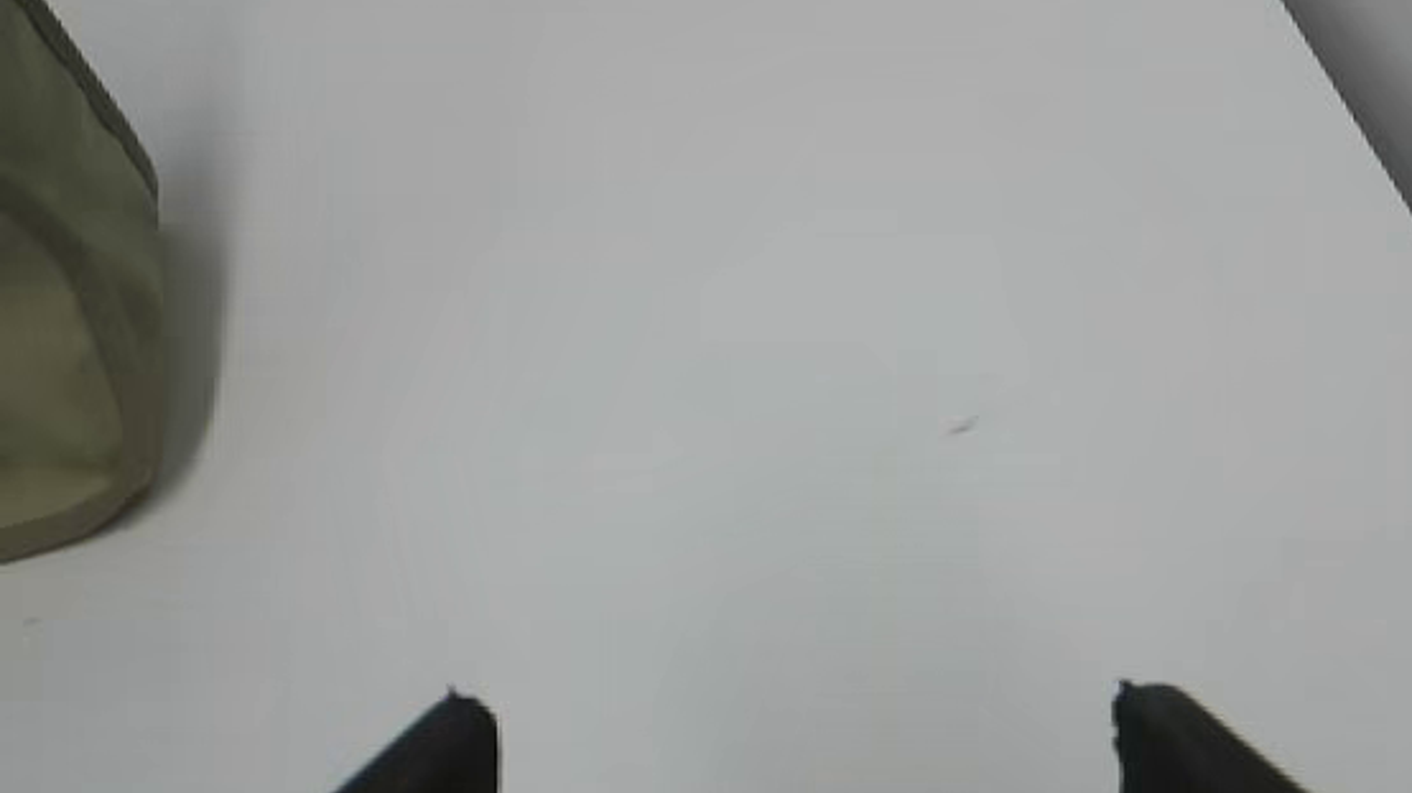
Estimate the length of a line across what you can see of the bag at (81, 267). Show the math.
Real size: about 15.1 cm
Edges: (81, 59), (81, 534)
Apparent size = 534 - 59 = 475 px
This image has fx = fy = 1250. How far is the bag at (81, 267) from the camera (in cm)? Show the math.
Distance from the camera = focal length * real size / apparent size = 1250 * 15.1 / 475 = 39.7 cm
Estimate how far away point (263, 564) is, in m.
0.387
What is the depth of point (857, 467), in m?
0.399
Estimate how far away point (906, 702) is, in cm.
35.5
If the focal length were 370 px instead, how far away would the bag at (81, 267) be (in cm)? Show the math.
Distance from the camera = focal length * real size / apparent size = 370 * 15.1 / 475 = 11.8 cm
